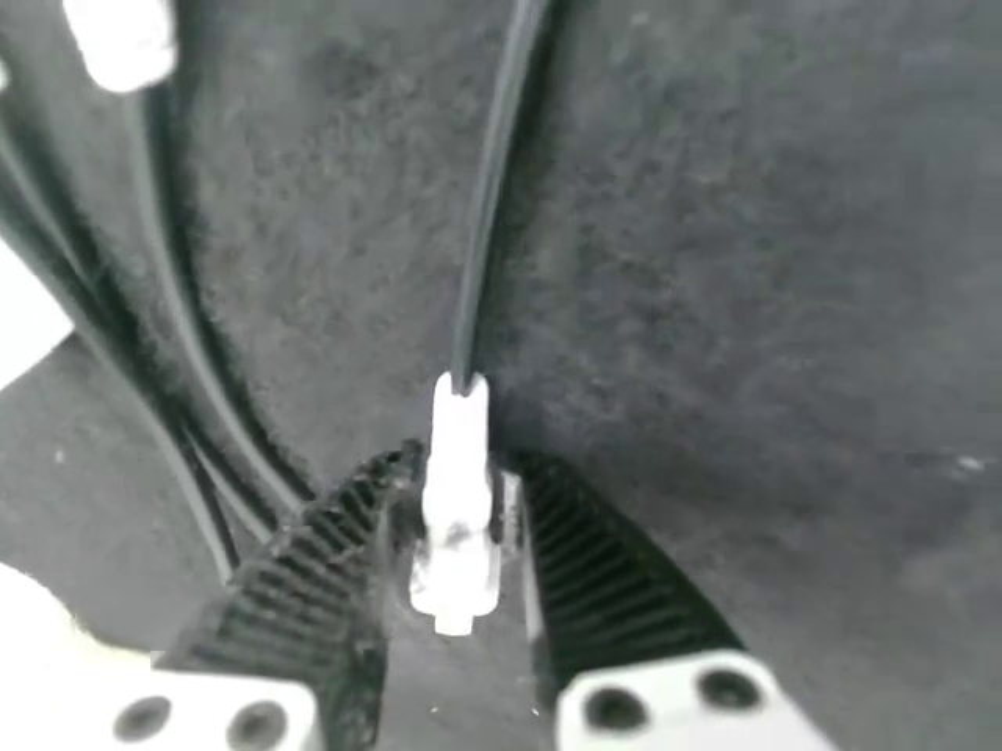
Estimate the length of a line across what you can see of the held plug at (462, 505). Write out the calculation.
Actual size ≈ 1.2 cm
Opposite edges: (421, 500), (493, 509)
Size in pixels = √((493 - 421)² + (509 - 500)²) = 73 px
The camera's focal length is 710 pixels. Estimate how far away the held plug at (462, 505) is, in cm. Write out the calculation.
Depth = focal length · actual size / size in pixels = 710 · 1.2 / 73 = 11.7 cm
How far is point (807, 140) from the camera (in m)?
0.073
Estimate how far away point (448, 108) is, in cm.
8.3
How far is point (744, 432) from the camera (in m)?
0.100
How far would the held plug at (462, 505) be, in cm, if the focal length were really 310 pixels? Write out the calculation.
Depth = focal length · actual size / size in pixels = 310 · 1.2 / 73 = 5.1 cm
